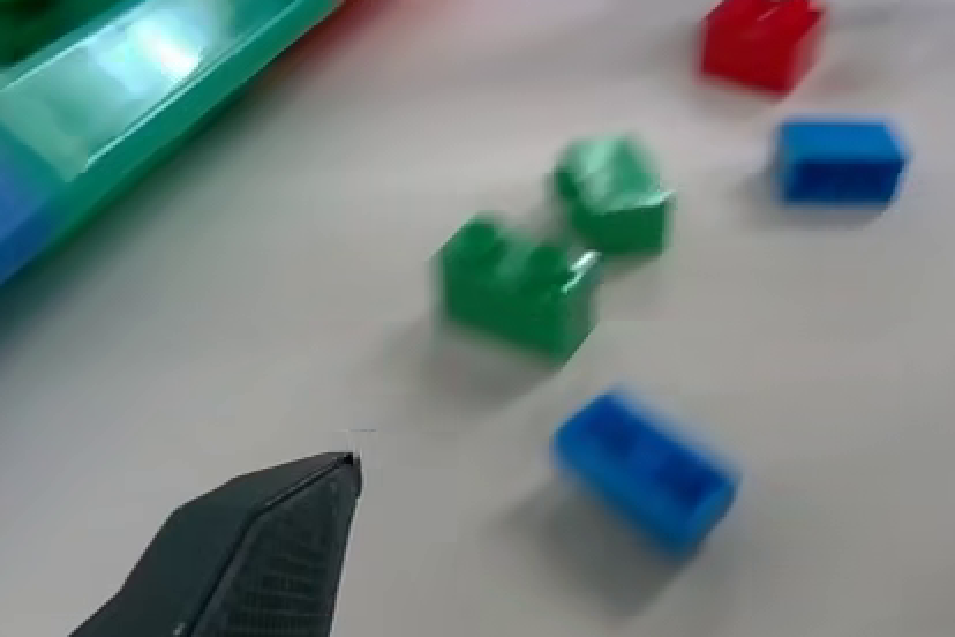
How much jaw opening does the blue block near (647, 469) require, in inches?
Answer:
0.8
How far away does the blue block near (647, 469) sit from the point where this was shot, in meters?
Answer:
0.172
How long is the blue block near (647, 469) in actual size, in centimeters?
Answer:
3.5
